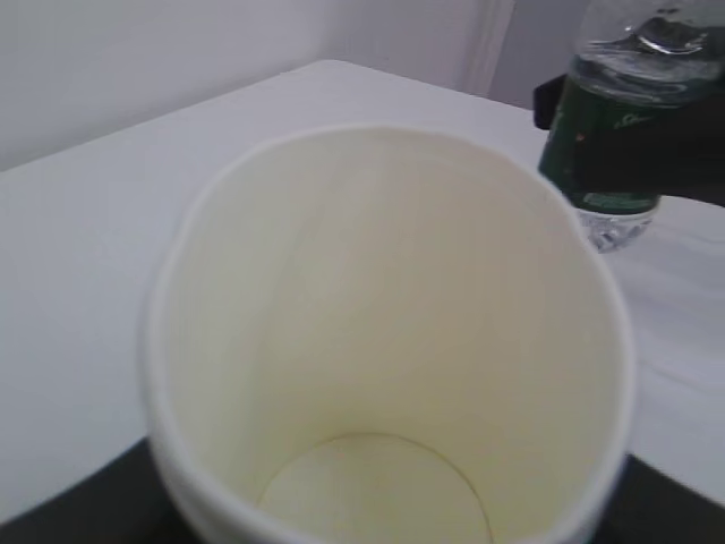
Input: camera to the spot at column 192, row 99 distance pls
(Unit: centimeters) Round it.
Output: About 55cm.
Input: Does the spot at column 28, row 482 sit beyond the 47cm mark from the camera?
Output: No.
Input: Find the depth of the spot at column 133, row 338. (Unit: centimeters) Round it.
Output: About 27cm.
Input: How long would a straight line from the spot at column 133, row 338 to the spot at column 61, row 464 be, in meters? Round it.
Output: About 0.07m.
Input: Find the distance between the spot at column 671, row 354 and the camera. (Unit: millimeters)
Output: About 320mm.
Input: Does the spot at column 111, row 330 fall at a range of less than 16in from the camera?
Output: Yes.
